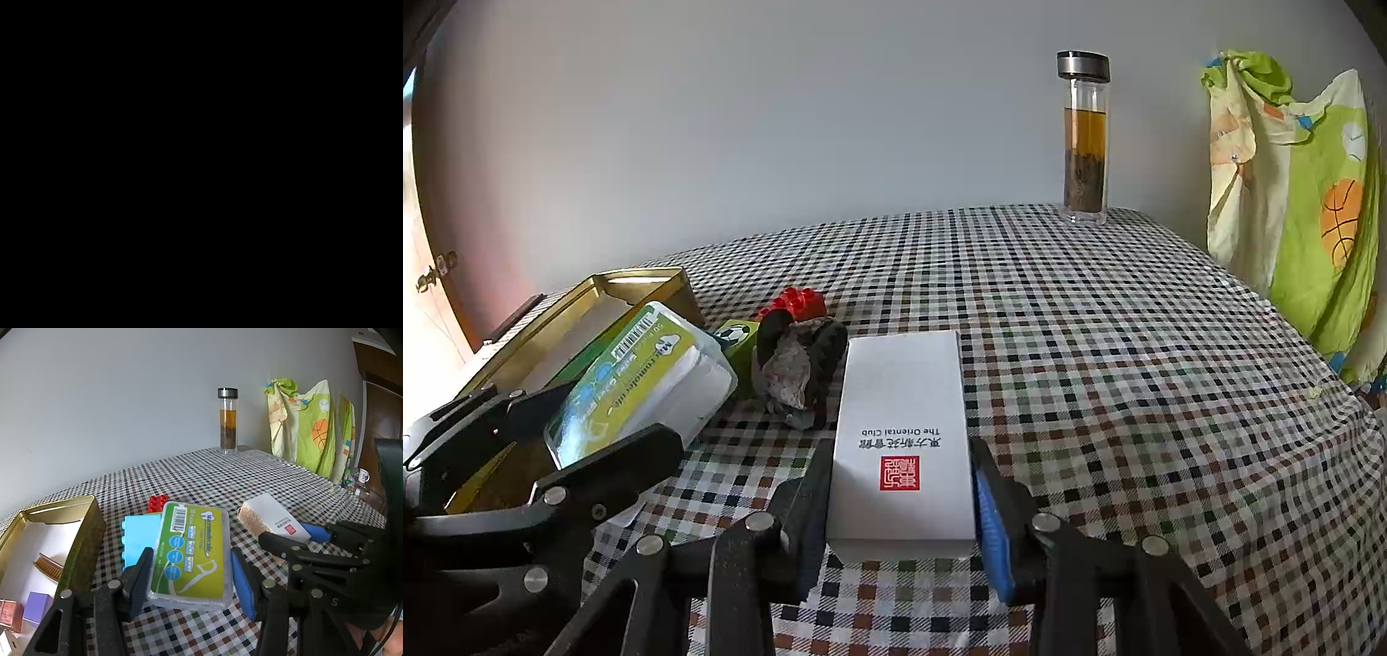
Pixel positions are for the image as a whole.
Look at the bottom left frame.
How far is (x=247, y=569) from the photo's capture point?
0.09 meters

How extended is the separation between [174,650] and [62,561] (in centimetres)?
18.3

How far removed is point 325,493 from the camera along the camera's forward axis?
0.32m

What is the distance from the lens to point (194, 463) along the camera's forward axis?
1.514ft

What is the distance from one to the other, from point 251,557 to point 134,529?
5.35 inches

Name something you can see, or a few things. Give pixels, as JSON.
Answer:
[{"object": "purple cube", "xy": [36, 607]}, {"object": "white block", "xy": [3, 647]}, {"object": "copper-coloured cube", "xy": [3, 611]}]

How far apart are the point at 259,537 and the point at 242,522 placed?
32mm

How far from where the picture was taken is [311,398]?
1.792ft

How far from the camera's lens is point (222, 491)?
0.32 m

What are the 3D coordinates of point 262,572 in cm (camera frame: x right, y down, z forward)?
(6.9, 8.7, 16.5)

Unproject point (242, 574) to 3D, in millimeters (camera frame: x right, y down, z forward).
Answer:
(23, 45, 84)

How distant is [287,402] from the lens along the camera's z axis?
606 mm

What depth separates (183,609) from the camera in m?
0.08

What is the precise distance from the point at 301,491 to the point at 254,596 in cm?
32.8

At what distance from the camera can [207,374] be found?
0.46 meters

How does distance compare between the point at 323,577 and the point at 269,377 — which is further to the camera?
the point at 269,377

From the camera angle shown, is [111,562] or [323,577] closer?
[323,577]

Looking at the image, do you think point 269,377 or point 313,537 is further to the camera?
point 269,377
